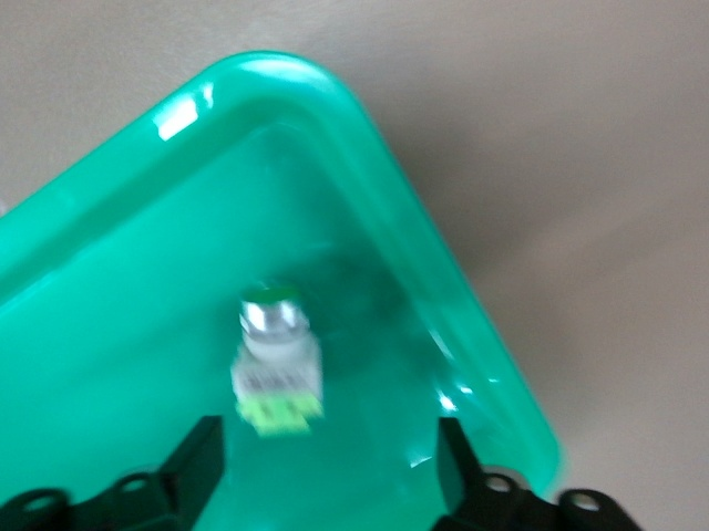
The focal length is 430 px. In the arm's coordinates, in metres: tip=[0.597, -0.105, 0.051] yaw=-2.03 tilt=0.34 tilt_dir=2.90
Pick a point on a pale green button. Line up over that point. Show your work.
Pale green button: pixel (275, 360)
Where the gripper would land: (328, 344)
Gap right in the picture ≈ -0.023 m
Gap up in the picture ≈ 0.011 m, after correcting for the viewing angle (in raw pixels, the point is below the landing spot)
Picture right, in the arm's axes = (cos(yaw), sin(yaw)) = (cos(-2.03), sin(-2.03)) = (-0.443, -0.896)
Picture up, in the arm's axes = (-sin(yaw), cos(yaw)) = (0.896, -0.443)
Move = gap right × picture right + gap up × picture up = -0.023 × (-0.443, -0.896) + 0.011 × (0.896, -0.443) = (0.020, 0.016) m
Target = tip + move = (0.597, -0.105) + (0.020, 0.016) = (0.617, -0.089) m
Distance to move = √(0.020² + 0.016²) = 0.026 m
Lined up already (within 0.02 m)? 0.026 ≥ 0.02, so no
